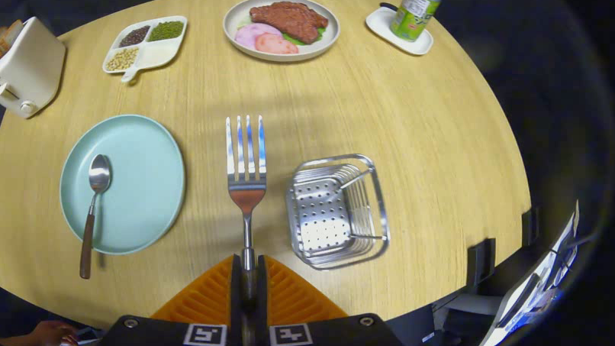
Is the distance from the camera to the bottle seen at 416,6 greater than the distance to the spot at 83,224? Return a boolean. true
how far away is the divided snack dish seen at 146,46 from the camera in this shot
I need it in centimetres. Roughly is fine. 33 cm
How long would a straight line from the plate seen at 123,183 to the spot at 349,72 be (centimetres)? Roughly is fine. 39 cm
